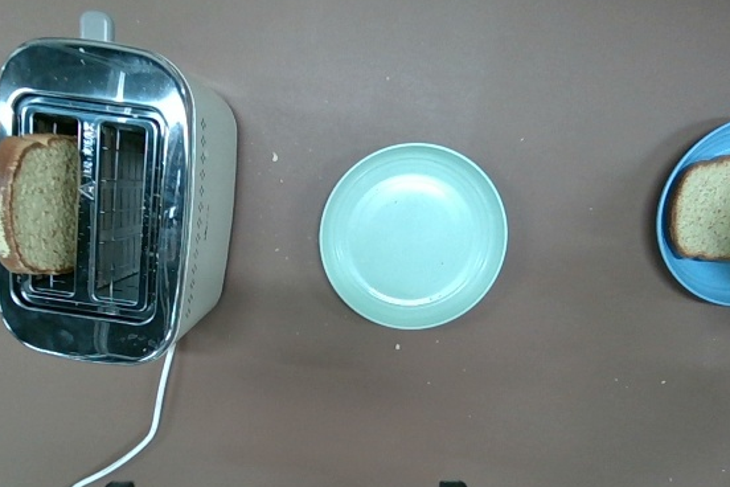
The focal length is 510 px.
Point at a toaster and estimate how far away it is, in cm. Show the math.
Location: (154, 132)
Edges: (115, 44), (115, 361)
Apparent size = 361 - 44 = 317 px
Actual size ~ 24.3 cm
Depth = focal length * actual size / apparent size = 510 * 24.3 / 317 = 39.1 cm
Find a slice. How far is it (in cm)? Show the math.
Location: (33, 176)
Edges: (33, 135), (33, 273)
Apparent size = 273 - 135 = 138 px
Actual size ~ 9.9 cm
Depth = focal length * actual size / apparent size = 510 * 9.9 / 138 = 36.6 cm
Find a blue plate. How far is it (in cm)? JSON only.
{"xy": [712, 279], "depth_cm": 55.4}
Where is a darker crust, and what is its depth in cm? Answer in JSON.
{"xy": [13, 147], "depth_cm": 35.1}
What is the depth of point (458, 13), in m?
0.518
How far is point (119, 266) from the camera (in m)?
0.433
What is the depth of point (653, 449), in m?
0.611
